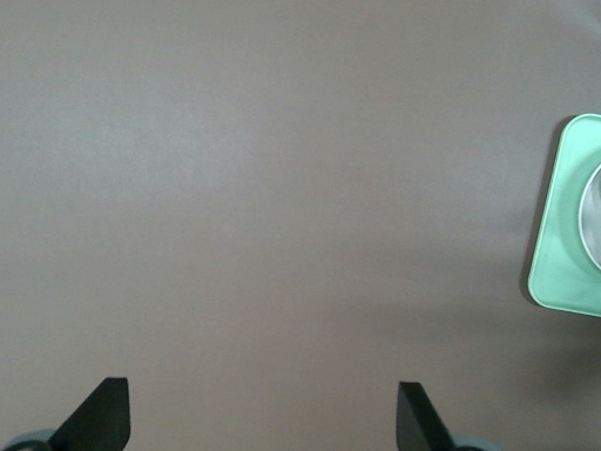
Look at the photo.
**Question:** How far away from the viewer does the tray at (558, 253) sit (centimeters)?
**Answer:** ~62.7 cm

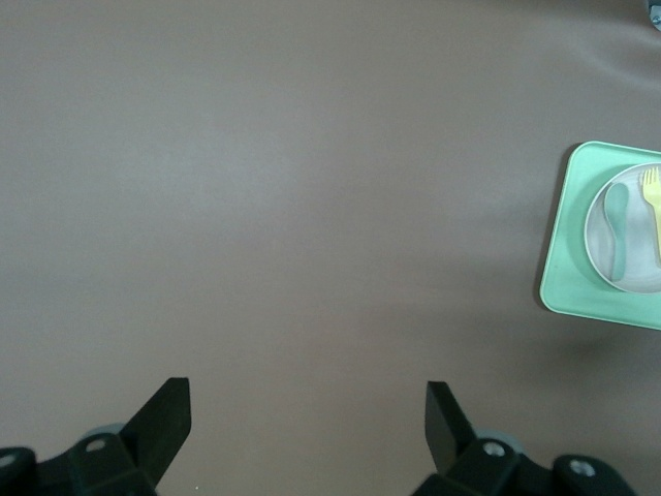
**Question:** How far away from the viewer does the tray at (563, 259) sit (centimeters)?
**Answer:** ~62.0 cm

